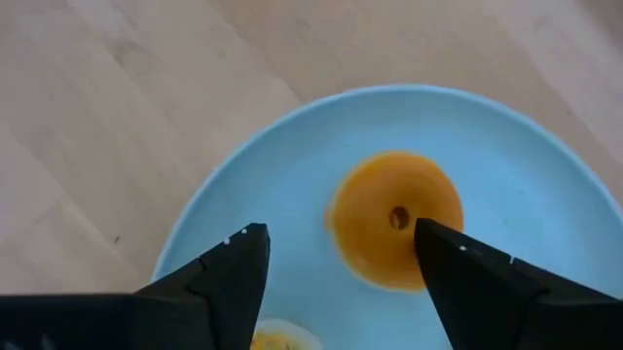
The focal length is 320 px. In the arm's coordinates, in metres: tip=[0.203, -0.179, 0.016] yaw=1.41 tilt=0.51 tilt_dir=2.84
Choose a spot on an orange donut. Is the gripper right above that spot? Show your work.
Orange donut: pixel (395, 219)
Where the gripper would land: (341, 232)
Gap right in the image ≈ 0.019 m
Gap up in the image ≈ 0.005 m
Image right, in the arm's axes = (cos(yaw), sin(yaw)) = (cos(1.41), sin(1.41)) = (0.160, 0.987)
Image up, in the arm's axes = (-sin(yaw), cos(yaw)) = (-0.987, 0.160)
Move = gap right * image right + gap up * image up = 0.019 * (0.160, 0.987) + 0.005 * (-0.987, 0.160) = (-0.002, 0.020) m
Goal = tip + move = (0.203, -0.179) + (-0.002, 0.020) = (0.201, -0.159) m
Distance to move = sqrt((-0.002)^2 + 0.020^2) = 0.02010 m
Lined up (within 0.02 m)? 0.02010 >= 0.02, so no
